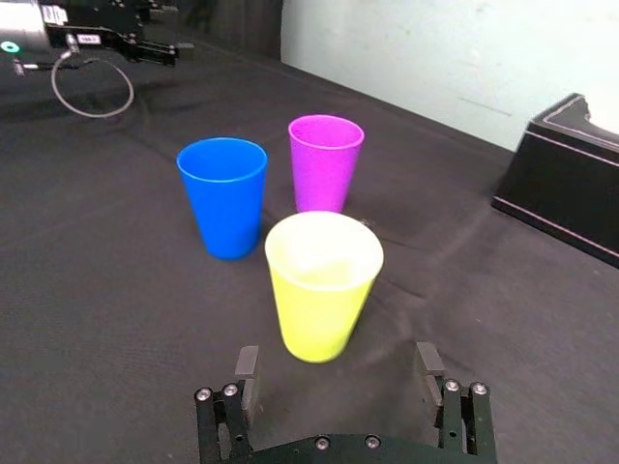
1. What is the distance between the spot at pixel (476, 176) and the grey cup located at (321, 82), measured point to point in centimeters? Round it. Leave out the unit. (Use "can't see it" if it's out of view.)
can't see it
2. distance from camera to the purple cup in centimeters? Round it. Leave out the unit. (Use "can't see it" if it's out of view.)
30
3. Using depth, how far is the black leather tissue box located at (571, 176) from the spot at pixel (235, 332) in centimeters? Round it. Leave out the unit. (Use "can't see it" if it's out of view.)
31
4. In this image, which is closer: the spot at pixel (117, 282) or the spot at pixel (297, 14)?
spot at pixel (117, 282)
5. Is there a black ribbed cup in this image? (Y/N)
N
6. What's the camera depth reading for the spot at pixel (3, 303) in centimeters? Round it. Leave out the unit.
26
7. What distance is the blue cup from the camera at in centimeters? Round it. Leave out the unit. (Use "can't see it" if it's out of view.)
26
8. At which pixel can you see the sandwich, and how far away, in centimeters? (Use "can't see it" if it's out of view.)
can't see it
